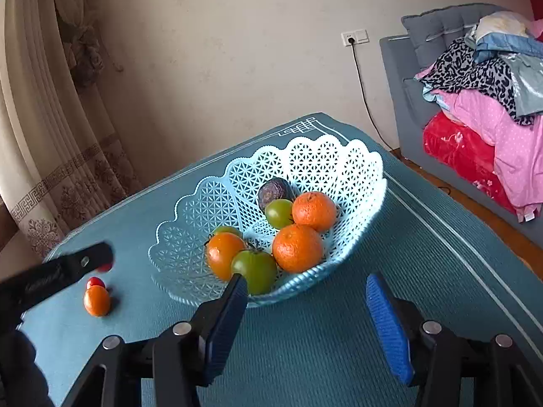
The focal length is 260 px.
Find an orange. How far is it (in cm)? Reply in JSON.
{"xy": [296, 244], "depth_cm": 18.5}
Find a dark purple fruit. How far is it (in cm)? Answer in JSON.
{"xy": [275, 189], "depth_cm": 26.3}
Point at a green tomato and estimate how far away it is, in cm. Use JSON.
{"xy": [257, 267], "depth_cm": 18.0}
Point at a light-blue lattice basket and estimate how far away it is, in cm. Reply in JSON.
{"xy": [347, 172], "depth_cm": 24.5}
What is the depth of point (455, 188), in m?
1.300
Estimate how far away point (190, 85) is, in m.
1.209
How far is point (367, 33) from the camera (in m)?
1.314
